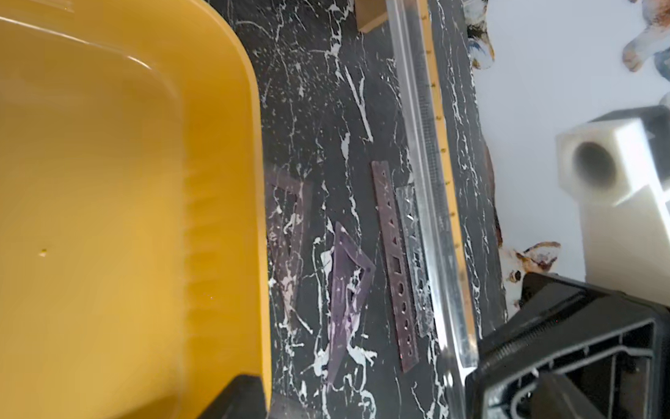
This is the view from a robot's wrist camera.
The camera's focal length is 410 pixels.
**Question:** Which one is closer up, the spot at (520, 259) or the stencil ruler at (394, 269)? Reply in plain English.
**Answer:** Between the stencil ruler at (394, 269) and the spot at (520, 259), the nearer to the camera turns out to be the stencil ruler at (394, 269).

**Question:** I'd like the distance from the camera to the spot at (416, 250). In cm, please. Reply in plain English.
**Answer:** The estimated depth of the spot at (416, 250) from the camera is 48.0 cm.

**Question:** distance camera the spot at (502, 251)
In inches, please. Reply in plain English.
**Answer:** Measured from the camera, the spot at (502, 251) is 28.3 in away.

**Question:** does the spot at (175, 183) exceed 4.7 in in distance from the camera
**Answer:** Yes

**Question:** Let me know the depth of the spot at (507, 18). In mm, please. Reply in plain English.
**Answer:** The spot at (507, 18) is at a depth of 702 mm.

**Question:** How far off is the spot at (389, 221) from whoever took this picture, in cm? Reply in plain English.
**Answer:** Relative to the camera, the spot at (389, 221) sits at a depth of 44.6 cm.

